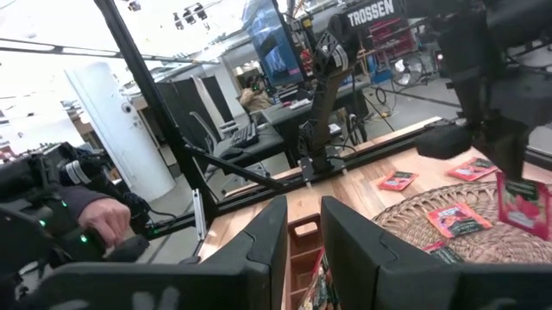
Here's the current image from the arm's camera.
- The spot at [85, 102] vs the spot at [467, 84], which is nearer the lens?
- The spot at [467, 84].
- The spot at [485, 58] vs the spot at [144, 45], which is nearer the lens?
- The spot at [485, 58].
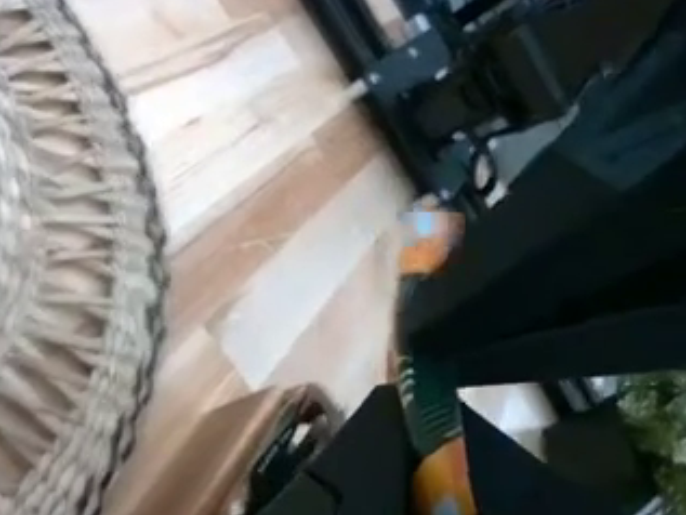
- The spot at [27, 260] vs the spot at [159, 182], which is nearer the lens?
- The spot at [27, 260].
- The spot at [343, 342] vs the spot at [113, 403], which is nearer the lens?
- The spot at [113, 403].
